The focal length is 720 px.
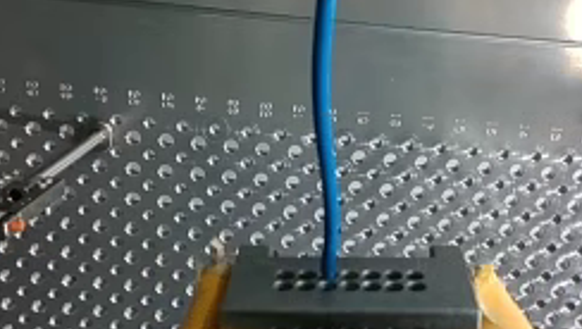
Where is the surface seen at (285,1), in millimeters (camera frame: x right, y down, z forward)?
(-3, -95, 423)

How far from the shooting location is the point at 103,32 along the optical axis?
435 mm

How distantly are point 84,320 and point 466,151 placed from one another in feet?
0.905

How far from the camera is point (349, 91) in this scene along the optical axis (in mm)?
436

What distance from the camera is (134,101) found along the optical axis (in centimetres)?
44.5

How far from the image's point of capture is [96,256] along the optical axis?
47.6 centimetres

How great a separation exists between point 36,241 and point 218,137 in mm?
138

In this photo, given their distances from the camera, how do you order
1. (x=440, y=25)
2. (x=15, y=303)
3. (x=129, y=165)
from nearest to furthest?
(x=440, y=25), (x=129, y=165), (x=15, y=303)

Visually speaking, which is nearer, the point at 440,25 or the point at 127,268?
the point at 440,25

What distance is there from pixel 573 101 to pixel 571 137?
0.022 m

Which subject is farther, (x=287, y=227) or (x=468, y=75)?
(x=287, y=227)

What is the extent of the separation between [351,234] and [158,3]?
0.184 meters

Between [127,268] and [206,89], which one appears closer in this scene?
[206,89]

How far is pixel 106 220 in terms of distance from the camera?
0.467 m

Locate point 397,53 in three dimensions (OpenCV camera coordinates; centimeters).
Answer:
(6.3, -6.6, 42.7)

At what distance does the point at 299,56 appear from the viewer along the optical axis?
0.432 m

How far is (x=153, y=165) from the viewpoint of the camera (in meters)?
0.455

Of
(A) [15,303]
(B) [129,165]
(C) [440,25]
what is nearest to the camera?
(C) [440,25]

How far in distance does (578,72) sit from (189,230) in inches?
10.25

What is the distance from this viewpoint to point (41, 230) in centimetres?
47.2

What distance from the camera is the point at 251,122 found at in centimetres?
44.5

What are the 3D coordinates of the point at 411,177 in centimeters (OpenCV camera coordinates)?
(7.6, 0.8, 44.8)

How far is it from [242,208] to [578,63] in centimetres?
22.5
